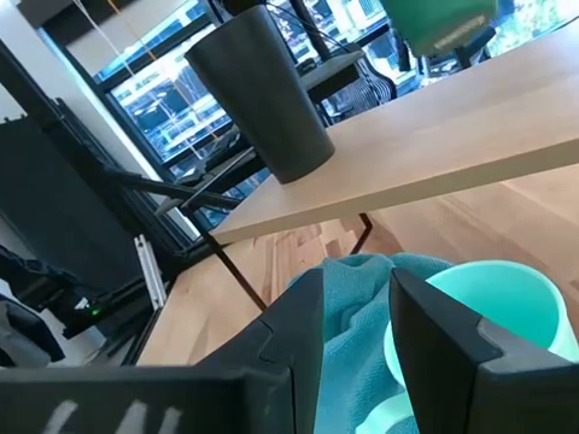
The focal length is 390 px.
Operator check: the mint-turquoise ceramic mug left or right of TCP? Answer in JSON. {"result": "right"}
What forward distance along the gripper's pointing direction separates the fingertips from the mint-turquoise ceramic mug? Measure in m. Answer in JSON. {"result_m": 0.095}
